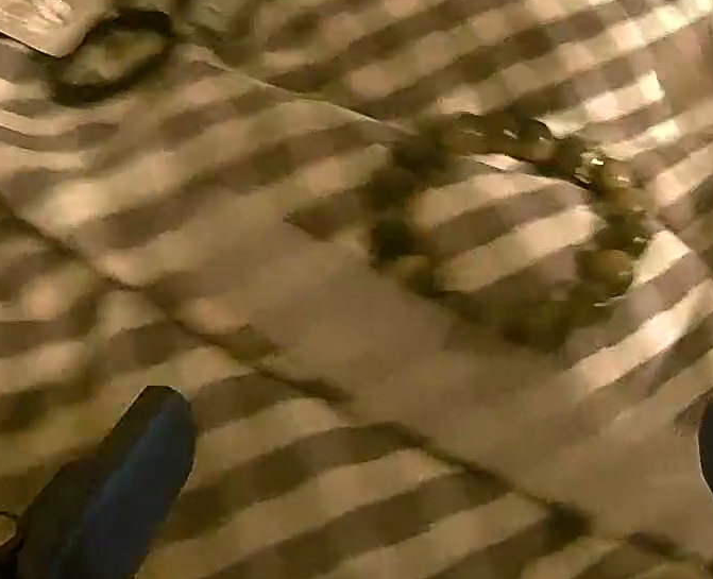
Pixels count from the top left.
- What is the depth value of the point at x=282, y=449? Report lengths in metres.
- It's roughly 0.145 m from the lens.
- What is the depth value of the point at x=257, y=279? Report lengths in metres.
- It's roughly 0.157 m from the lens.
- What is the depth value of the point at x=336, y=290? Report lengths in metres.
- It's roughly 0.157 m from the lens.
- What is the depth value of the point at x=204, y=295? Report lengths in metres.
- It's roughly 0.157 m from the lens.
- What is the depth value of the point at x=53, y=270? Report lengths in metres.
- It's roughly 0.159 m from the lens.
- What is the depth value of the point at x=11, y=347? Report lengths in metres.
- It's roughly 0.149 m from the lens.
